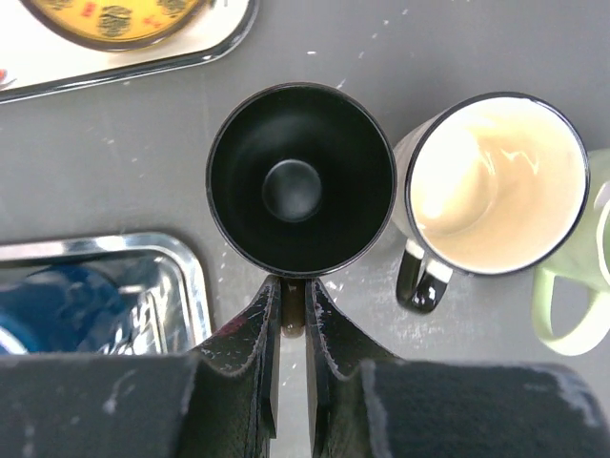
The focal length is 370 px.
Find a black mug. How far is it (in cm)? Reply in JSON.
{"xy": [300, 176], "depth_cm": 16.2}
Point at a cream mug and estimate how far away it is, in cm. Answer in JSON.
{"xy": [496, 181], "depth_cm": 25.3}
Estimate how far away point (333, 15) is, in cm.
25.0
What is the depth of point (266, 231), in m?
0.156
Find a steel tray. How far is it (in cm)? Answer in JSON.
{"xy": [195, 277], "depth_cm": 27.0}
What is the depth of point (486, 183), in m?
0.255
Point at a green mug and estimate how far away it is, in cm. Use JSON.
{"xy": [575, 256], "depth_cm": 19.8}
